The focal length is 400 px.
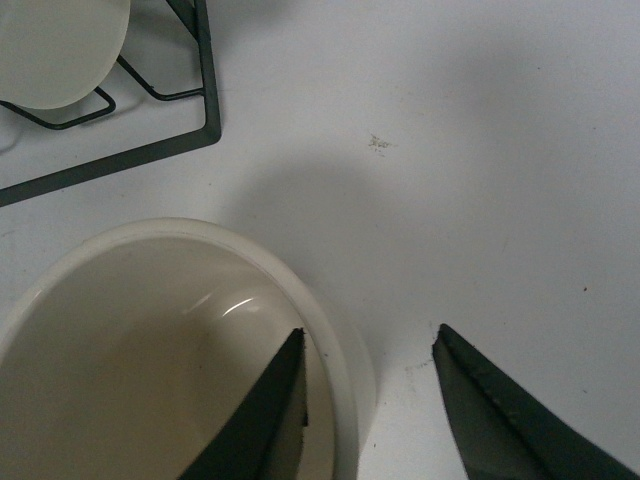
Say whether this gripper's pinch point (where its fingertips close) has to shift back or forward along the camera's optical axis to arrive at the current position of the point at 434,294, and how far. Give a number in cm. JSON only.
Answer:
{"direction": "forward", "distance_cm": 6.4}

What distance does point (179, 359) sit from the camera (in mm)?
168

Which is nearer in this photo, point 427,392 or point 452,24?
point 427,392

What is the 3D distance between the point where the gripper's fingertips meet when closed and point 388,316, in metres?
0.069

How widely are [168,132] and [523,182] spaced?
0.571 feet

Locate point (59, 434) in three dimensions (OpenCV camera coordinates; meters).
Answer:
(-0.075, 0.055, 0.113)

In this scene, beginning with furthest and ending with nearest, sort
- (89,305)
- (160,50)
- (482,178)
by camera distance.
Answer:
1. (160,50)
2. (482,178)
3. (89,305)

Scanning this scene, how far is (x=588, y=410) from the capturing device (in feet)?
0.472

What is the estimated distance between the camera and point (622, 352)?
14.6 centimetres

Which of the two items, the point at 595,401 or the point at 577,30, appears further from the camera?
the point at 577,30

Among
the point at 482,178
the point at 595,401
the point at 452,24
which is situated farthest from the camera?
the point at 452,24

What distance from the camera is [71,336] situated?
0.114m

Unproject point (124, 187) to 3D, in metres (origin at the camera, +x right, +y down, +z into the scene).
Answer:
(-0.104, -0.030, 0.211)

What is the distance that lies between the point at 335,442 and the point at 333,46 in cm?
18.7

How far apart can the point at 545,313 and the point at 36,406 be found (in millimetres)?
172

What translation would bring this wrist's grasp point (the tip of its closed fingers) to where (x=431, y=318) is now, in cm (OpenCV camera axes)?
(3.7, 0.8, 6.2)

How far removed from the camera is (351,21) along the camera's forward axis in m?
0.204

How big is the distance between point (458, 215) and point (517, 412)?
11.3 cm

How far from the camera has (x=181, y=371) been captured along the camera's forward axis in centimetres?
16.9

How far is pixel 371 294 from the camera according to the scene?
0.170m

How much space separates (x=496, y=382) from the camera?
7.6 centimetres

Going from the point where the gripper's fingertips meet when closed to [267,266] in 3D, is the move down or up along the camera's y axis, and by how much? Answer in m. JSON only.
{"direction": "up", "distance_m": 0.018}

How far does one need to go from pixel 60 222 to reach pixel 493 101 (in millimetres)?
229

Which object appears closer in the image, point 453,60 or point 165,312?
point 165,312

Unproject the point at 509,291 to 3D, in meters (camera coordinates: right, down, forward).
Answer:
(0.076, 0.019, 0.159)

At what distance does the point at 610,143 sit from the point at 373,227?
104 millimetres

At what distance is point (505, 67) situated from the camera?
0.181 meters
